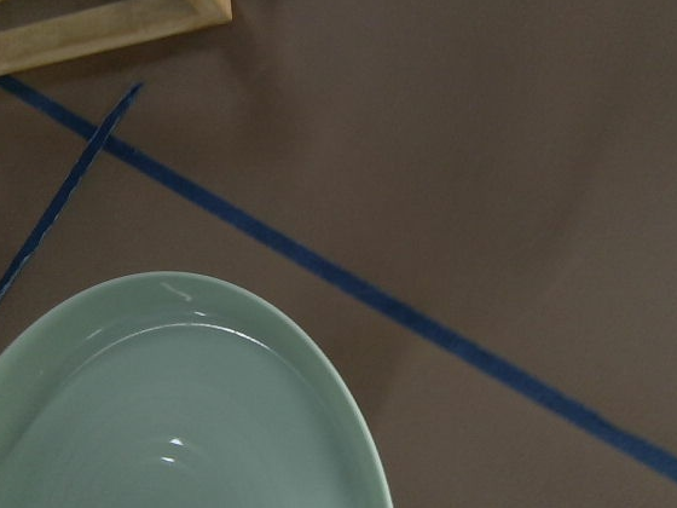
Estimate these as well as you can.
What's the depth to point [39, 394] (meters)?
It's about 0.209 m away.
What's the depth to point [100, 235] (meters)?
It's about 0.311 m away.
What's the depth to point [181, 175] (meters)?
It's about 0.301 m away.
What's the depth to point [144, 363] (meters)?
It's about 0.208 m away.
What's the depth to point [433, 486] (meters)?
It's about 0.234 m away.
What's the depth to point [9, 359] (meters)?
It's about 0.202 m away.
